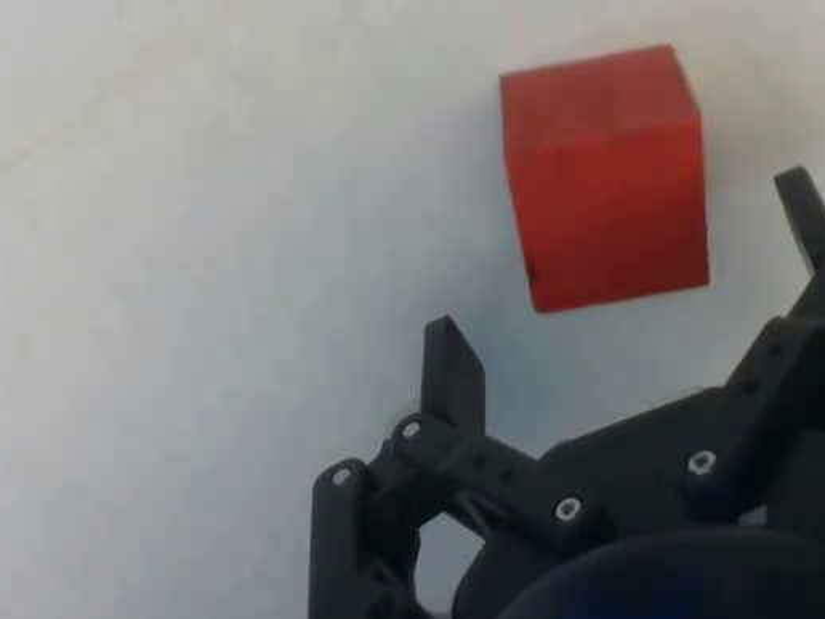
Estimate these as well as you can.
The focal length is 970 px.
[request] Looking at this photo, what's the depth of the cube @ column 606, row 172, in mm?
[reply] 239 millimetres
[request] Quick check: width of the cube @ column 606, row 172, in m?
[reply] 0.047 metres
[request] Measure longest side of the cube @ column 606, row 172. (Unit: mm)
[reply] 67 millimetres
